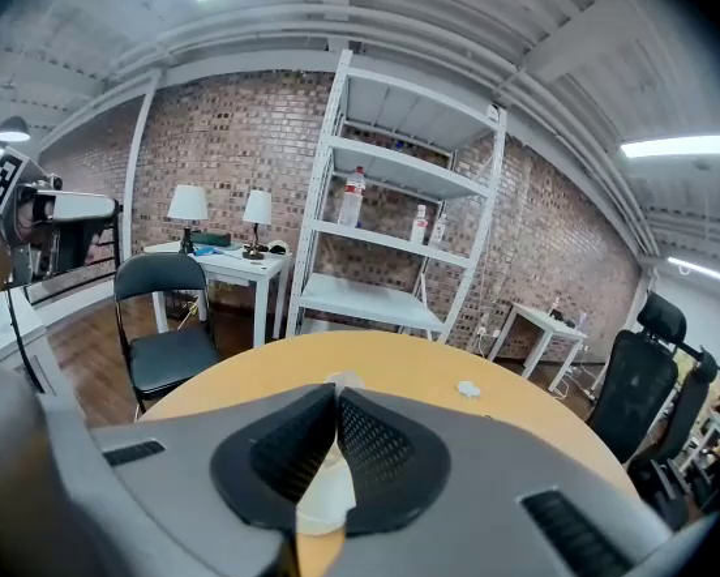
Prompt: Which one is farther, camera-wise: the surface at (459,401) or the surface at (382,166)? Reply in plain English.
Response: The surface at (382,166) is deeper.

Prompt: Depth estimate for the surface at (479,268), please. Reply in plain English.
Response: Around 1.63 m.

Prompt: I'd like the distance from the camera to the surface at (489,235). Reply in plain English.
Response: Roughly 1.55 m from the viewpoint.

